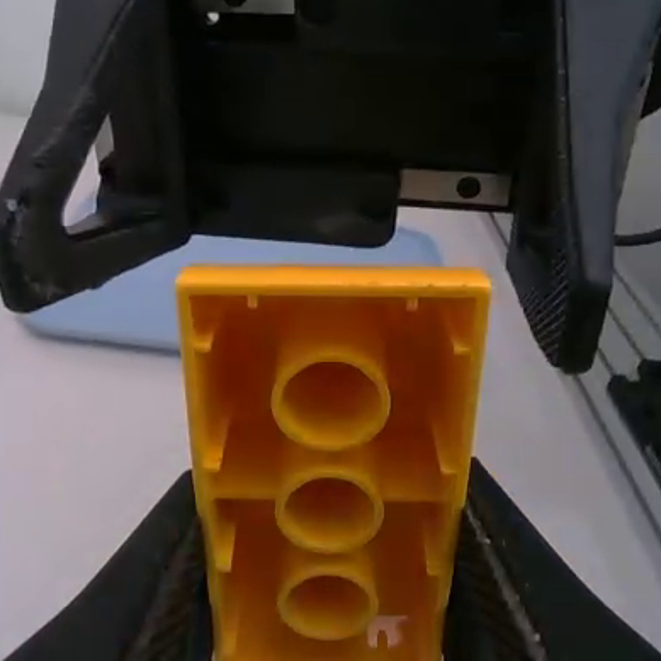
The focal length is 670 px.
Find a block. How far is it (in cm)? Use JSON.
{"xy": [332, 376], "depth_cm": 8.3}
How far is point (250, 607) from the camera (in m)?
0.090
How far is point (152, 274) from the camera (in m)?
0.617
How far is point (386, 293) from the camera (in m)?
0.071
